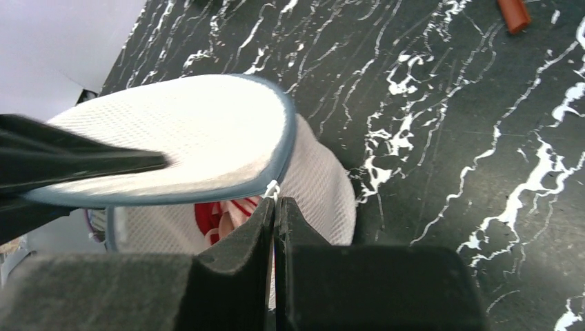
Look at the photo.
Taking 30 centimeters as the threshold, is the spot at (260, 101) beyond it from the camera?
No
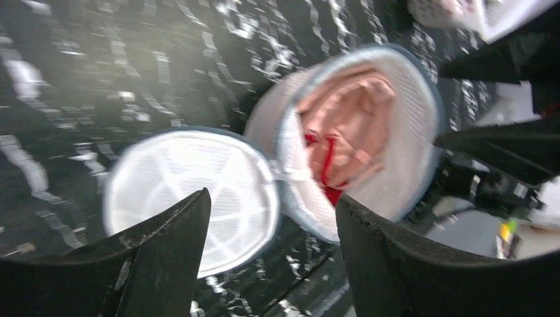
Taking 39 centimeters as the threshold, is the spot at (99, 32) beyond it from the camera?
No
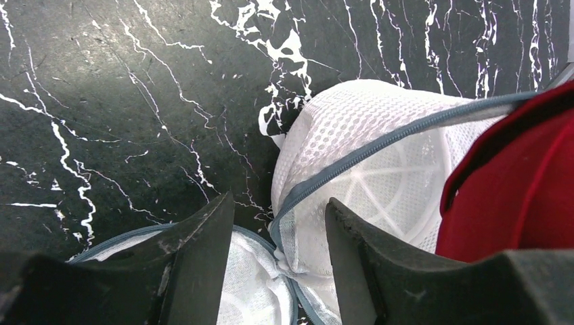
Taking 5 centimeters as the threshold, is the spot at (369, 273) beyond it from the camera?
Yes
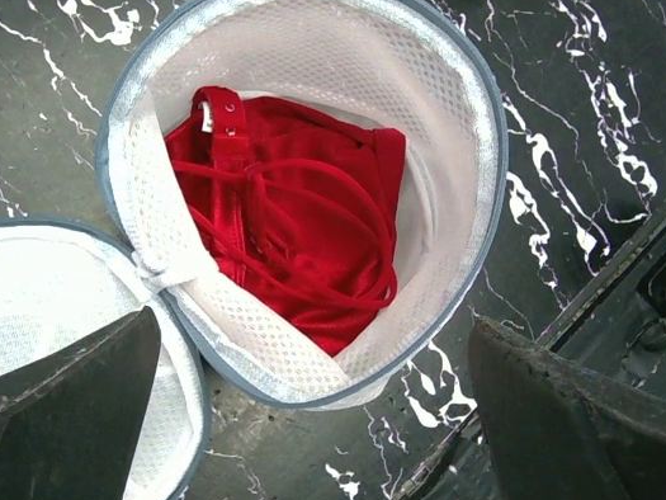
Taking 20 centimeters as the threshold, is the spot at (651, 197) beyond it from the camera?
Yes
